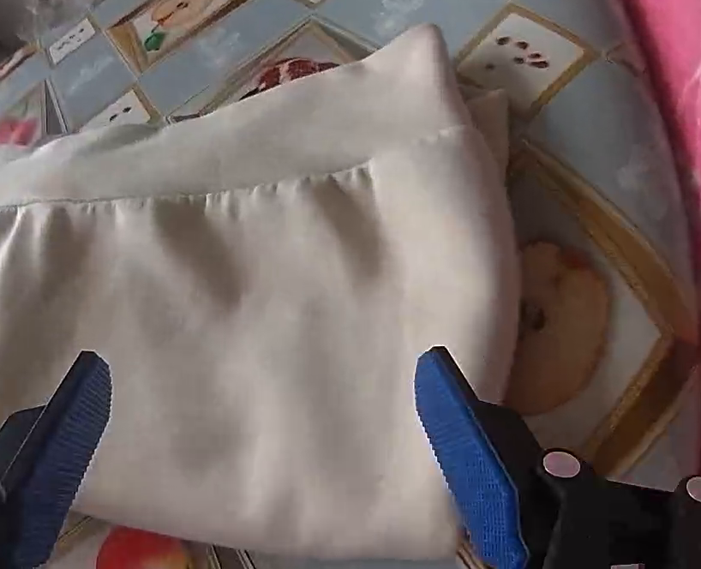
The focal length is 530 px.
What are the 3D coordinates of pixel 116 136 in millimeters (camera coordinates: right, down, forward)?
(-144, -91, 297)

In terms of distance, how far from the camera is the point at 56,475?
0.080 metres

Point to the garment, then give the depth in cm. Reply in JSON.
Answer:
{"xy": [208, 284], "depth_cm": 23.6}

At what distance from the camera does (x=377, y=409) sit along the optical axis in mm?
183

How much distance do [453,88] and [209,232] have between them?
13.3cm

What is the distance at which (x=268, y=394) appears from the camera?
0.199 m

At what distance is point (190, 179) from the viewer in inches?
10.13

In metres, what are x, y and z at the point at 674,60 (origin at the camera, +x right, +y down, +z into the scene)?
(0.195, -0.120, 0.245)

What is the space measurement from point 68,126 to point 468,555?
0.419 m

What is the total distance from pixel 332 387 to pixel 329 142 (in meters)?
0.120

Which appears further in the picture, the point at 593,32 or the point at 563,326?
the point at 593,32

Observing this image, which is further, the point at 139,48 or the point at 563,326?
the point at 139,48

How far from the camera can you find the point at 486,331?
0.577 ft

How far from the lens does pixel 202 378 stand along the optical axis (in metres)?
0.211

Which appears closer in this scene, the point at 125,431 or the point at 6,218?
the point at 125,431

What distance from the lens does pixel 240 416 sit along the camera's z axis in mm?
197

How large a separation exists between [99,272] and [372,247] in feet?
0.449

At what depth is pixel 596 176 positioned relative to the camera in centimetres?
21.3
